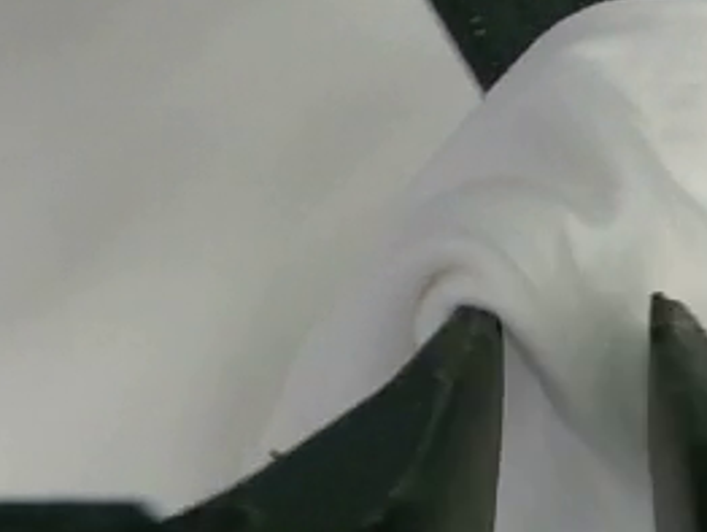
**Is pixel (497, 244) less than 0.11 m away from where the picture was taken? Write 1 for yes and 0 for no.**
0

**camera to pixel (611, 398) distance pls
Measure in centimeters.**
14.9 cm

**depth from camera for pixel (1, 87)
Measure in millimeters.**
443 mm

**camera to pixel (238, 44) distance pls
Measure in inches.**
16.2 in

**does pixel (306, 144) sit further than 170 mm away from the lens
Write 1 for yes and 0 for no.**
1

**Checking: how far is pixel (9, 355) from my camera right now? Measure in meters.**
0.451 m

